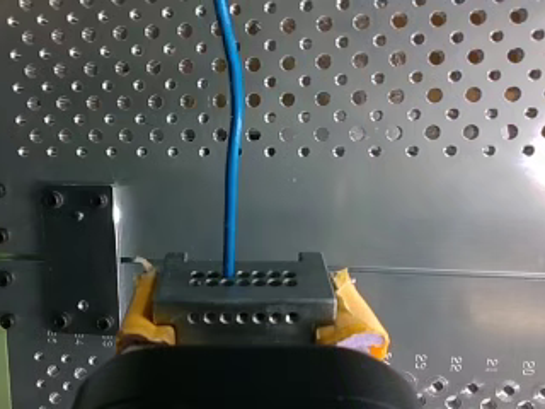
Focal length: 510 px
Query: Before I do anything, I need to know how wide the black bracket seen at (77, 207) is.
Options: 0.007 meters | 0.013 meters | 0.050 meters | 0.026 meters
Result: 0.050 meters
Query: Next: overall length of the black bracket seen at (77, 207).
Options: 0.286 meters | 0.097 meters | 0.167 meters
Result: 0.097 meters
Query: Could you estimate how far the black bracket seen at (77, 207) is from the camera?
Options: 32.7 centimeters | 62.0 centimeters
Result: 32.7 centimeters
